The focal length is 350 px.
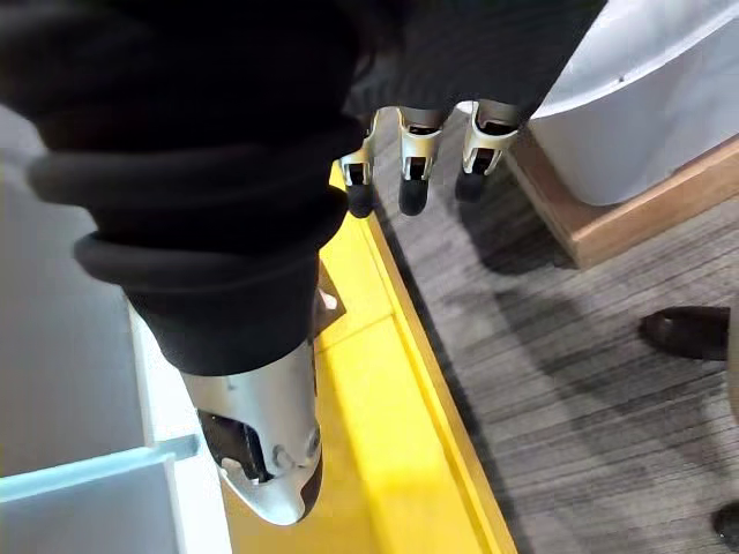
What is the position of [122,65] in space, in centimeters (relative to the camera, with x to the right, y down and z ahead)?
(-2.5, -2.4, 3.7)

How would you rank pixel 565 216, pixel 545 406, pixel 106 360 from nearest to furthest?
pixel 565 216, pixel 545 406, pixel 106 360

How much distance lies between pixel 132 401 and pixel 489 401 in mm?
823

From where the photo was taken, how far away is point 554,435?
54.3 cm

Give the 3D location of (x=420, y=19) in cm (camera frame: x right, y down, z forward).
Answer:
(0.8, -3.7, 4.8)

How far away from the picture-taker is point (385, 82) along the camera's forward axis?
0.202 ft

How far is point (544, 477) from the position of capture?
0.544 metres

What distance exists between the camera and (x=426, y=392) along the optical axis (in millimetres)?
440

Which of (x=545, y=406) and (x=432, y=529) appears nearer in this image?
(x=432, y=529)

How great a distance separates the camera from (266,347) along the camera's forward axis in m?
0.062

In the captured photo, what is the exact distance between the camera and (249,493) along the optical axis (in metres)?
0.078

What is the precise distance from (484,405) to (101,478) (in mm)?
807

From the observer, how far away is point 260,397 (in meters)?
0.067

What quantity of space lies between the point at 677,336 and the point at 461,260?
32.5 cm

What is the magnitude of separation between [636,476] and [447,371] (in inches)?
11.67

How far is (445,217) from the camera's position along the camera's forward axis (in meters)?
0.689

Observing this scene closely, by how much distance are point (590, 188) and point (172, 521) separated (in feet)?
3.396

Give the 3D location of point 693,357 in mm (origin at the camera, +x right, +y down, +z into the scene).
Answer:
(441, 90, 464)

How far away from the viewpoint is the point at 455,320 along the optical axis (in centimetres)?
65.0

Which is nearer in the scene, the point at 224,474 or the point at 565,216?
the point at 224,474

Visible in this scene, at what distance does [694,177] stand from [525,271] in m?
0.265

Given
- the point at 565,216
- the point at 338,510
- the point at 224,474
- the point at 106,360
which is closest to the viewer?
the point at 224,474

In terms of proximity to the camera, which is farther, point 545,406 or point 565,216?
point 545,406
